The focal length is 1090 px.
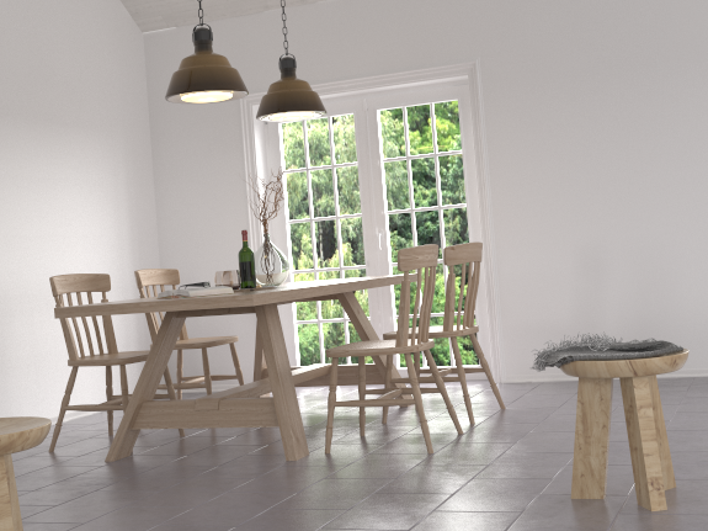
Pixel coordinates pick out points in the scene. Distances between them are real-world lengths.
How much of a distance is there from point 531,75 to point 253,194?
2.11 m

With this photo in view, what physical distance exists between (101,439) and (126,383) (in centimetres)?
62

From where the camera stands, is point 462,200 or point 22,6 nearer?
point 22,6

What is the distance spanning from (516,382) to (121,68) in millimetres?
3479

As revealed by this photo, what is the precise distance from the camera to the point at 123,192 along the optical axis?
7.56 meters

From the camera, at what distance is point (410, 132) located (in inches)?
293

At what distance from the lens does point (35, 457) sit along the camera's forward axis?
5.46 metres

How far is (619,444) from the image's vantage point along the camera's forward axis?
4.64 metres

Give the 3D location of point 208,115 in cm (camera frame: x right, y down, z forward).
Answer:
(-104, -107, 776)

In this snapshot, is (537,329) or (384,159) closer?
(537,329)

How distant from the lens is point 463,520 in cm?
353

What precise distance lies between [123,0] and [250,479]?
14.4ft

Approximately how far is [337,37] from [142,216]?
1.88m

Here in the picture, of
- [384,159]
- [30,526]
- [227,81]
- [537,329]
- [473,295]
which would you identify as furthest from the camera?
[384,159]

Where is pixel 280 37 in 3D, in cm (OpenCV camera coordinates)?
(-51, -158, 753)

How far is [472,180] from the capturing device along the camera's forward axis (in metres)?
7.28

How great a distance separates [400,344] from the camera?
15.9ft

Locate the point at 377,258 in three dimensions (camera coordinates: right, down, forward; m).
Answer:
(0.16, -0.05, 7.53)

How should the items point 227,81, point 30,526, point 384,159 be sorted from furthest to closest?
point 384,159 → point 227,81 → point 30,526

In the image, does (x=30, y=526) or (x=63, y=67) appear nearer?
(x=30, y=526)

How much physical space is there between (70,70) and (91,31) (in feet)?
1.34

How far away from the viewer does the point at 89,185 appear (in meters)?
7.18

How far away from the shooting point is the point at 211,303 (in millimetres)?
4610
